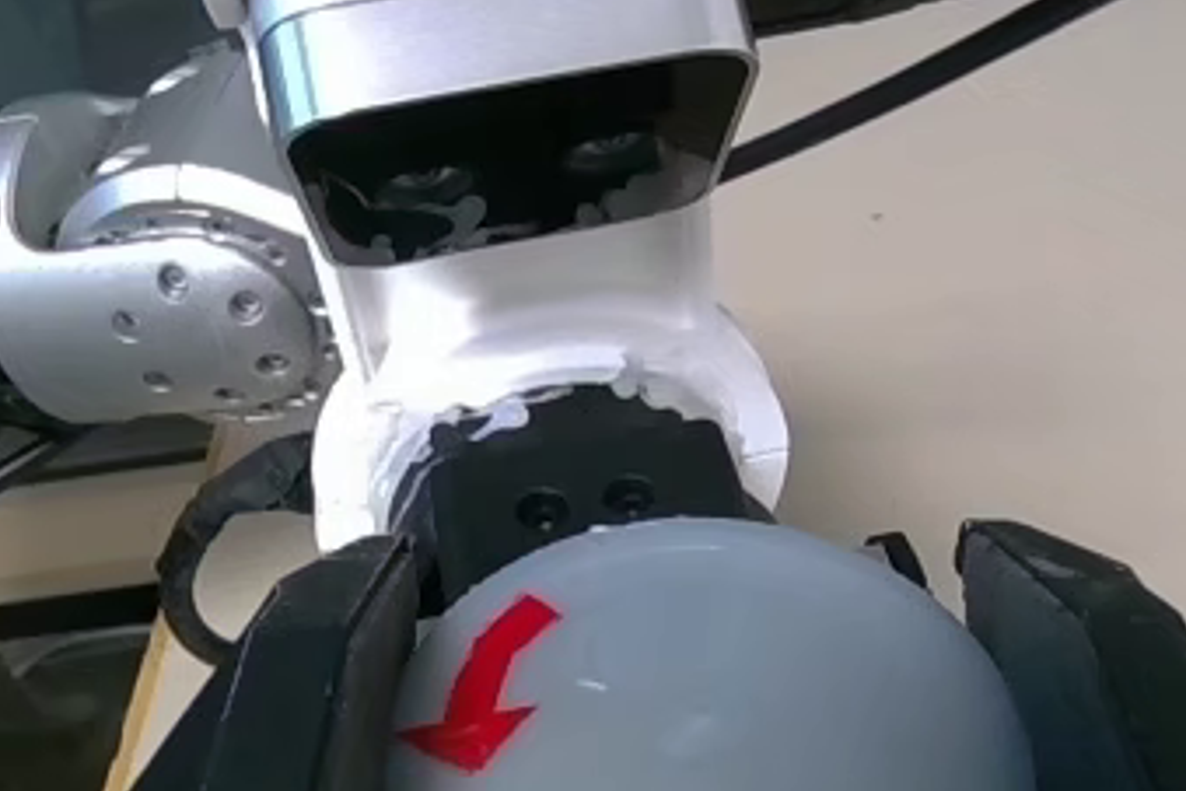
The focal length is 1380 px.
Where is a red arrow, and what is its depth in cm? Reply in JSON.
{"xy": [474, 687], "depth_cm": 11.2}
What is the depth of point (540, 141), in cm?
13.9
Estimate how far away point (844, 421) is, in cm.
41.4
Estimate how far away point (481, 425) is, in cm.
17.4
